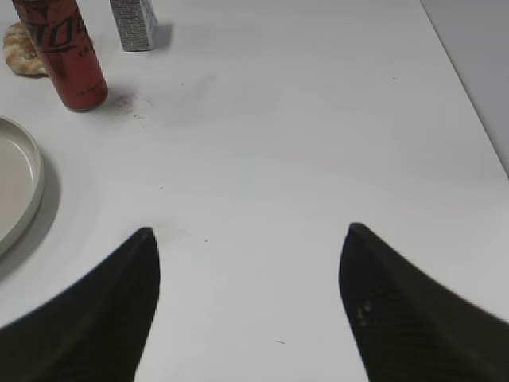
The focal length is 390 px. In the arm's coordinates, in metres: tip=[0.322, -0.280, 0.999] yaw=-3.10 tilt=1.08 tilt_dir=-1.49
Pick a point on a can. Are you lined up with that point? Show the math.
Can: at (53, 23)
Going straight down, the gripper lands at: (271, 378)
Offset right in the picture ~ -0.181 m
Offset up in the picture ~ 0.277 m
Picture right, in the arm's axes = (cos(yaw), sin(yaw)) = (cos(-3.10), sin(-3.10)) = (-0.999, -0.042)
Picture up, in the arm's axes = (-sin(yaw), cos(yaw)) = (0.042, -0.999)
Move = offset right * picture right + offset up * picture up = -0.181 * (-0.999, -0.042) + 0.277 * (0.042, -0.999) = (0.192, -0.269) m
New position = tip + move = (0.322, -0.280) + (0.192, -0.269) = (0.514, -0.549) m
Distance to move = sqrt(0.192**2 + (-0.269)**2) = 0.330 m
Lined up (within 0.02 m)? 0.330 >= 0.02, so no
